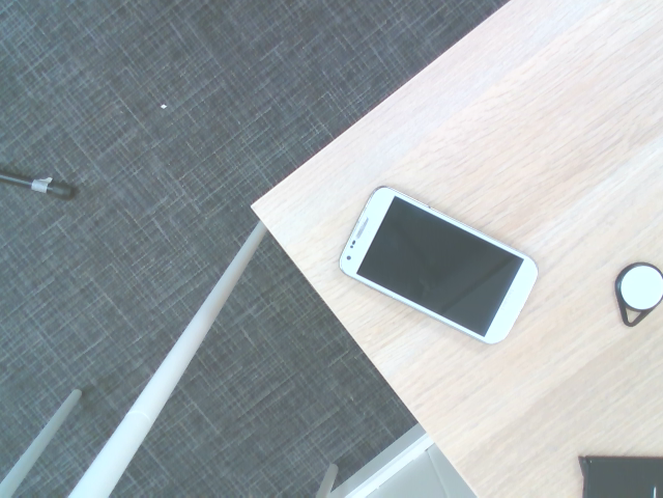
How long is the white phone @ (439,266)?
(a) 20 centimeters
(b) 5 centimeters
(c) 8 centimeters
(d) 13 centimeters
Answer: (d)
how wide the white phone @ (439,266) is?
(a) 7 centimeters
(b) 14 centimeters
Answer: (a)
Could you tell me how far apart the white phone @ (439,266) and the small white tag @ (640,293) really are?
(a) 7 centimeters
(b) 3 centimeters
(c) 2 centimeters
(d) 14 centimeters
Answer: (d)
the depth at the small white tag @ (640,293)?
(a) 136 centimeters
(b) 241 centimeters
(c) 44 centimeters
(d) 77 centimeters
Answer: (c)
